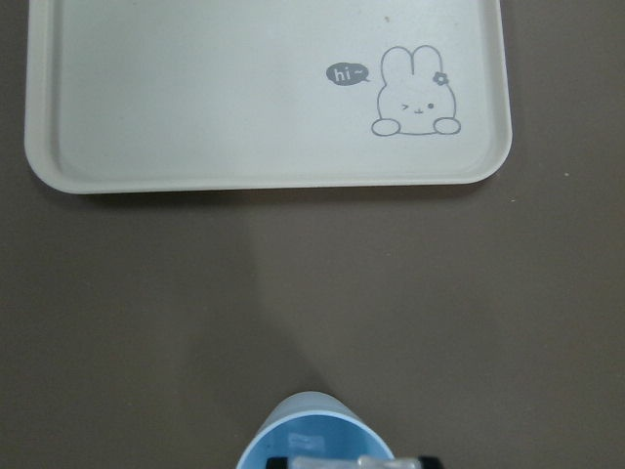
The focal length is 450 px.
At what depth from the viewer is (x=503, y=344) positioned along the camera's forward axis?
0.290m

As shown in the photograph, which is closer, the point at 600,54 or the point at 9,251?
the point at 9,251

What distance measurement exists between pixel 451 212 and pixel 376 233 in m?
0.052

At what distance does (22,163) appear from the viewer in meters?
0.288

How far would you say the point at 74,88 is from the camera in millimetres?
293

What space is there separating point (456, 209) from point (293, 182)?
109mm

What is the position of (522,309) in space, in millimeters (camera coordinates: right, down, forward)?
(136, 49, 293)

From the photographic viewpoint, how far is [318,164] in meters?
0.295

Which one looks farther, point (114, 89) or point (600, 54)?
point (600, 54)

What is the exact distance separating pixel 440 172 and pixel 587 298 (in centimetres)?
12.7

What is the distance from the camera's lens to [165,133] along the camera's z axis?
29.3 centimetres

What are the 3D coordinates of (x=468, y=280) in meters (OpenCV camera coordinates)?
(0.100, 0.031, 0.293)

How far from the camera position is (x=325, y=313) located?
11.29 inches

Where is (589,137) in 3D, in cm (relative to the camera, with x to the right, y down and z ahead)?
(18.9, -6.6, 30.8)

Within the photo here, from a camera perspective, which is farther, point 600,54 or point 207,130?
point 600,54

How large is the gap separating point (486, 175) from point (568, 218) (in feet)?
0.218

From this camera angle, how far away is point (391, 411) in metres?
0.282

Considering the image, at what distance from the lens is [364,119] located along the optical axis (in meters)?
0.301

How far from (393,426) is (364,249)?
111 millimetres

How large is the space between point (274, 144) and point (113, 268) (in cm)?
12.9

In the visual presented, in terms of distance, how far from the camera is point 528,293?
0.966 ft
